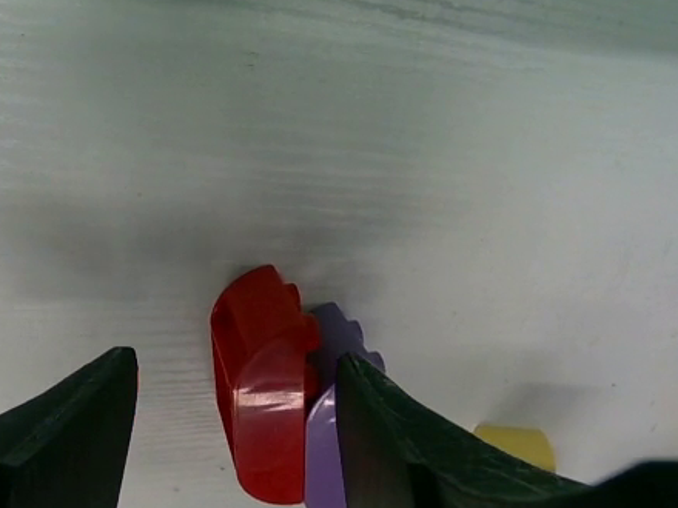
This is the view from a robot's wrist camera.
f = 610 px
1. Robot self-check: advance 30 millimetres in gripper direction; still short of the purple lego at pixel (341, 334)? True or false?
false
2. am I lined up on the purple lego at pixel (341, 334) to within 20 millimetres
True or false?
false
